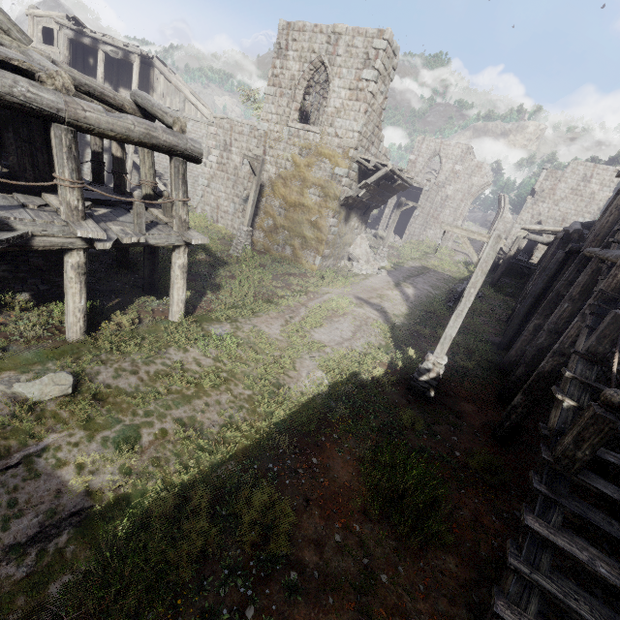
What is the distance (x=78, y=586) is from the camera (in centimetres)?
349

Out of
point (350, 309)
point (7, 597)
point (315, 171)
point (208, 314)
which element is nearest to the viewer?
point (7, 597)

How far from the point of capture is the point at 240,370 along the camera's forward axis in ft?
25.4

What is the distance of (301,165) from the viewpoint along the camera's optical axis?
16.6 meters

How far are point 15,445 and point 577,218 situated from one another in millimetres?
40451

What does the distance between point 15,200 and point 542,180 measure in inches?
1753

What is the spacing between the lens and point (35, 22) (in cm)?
2038

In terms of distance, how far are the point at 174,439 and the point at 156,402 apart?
104 centimetres

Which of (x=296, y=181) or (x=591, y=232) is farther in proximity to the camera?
(x=296, y=181)

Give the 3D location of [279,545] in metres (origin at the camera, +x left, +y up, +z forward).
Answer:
(0.42, -3.25, 4.27)

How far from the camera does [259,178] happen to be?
16.2m

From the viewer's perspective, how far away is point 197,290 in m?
12.2

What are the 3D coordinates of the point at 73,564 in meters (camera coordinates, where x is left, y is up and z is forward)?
(2.75, -2.96, 3.60)

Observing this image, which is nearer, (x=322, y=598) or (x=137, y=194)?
(x=322, y=598)

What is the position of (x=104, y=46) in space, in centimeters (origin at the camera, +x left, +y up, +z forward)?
(1388, 1774, 2091)

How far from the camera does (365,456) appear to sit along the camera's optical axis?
6176 mm

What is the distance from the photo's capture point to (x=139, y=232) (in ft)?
24.6

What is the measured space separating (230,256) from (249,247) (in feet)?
3.98

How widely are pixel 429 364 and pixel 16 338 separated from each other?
10.2 m

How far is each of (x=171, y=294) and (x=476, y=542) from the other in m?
8.87

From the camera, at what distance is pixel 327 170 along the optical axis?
1602 centimetres

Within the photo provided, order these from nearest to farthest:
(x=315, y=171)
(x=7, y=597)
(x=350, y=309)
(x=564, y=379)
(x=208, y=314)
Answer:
1. (x=7, y=597)
2. (x=564, y=379)
3. (x=208, y=314)
4. (x=350, y=309)
5. (x=315, y=171)

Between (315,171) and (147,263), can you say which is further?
(315,171)
